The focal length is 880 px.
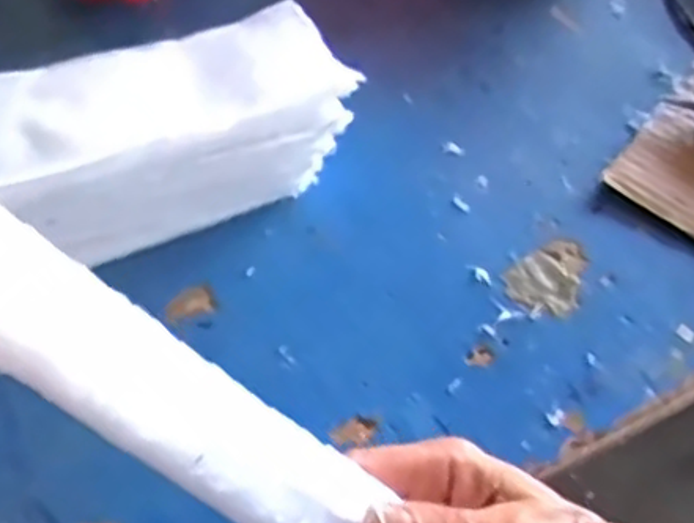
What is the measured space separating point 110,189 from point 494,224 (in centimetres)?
23.6

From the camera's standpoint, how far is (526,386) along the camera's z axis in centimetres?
48.9

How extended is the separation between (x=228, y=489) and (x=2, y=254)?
0.323ft

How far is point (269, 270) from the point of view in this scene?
52.5 cm

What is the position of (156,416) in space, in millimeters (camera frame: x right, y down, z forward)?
(-56, 45, 257)

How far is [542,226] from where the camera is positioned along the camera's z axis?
553 mm

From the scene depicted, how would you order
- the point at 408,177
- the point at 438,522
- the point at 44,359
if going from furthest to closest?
the point at 408,177 > the point at 438,522 > the point at 44,359

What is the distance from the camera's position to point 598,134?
0.60 meters

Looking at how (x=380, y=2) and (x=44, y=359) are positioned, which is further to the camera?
(x=380, y=2)

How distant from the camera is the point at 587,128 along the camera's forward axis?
1.978 ft

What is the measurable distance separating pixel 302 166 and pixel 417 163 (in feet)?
0.28

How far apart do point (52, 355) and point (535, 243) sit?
365mm

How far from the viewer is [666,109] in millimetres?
597

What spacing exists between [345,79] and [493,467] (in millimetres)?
268

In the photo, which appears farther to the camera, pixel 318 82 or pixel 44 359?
pixel 318 82

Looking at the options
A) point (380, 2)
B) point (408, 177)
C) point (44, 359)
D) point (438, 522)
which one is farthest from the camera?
point (380, 2)

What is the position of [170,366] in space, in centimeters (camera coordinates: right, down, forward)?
(-5.4, 3.2, 26.7)

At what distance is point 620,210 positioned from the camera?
1.836ft

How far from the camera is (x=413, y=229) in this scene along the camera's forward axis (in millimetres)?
548

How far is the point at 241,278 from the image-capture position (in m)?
0.52

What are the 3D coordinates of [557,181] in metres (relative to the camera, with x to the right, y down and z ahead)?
(0.136, -0.052, 0.576)

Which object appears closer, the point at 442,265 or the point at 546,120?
the point at 442,265

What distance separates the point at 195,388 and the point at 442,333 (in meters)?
0.26
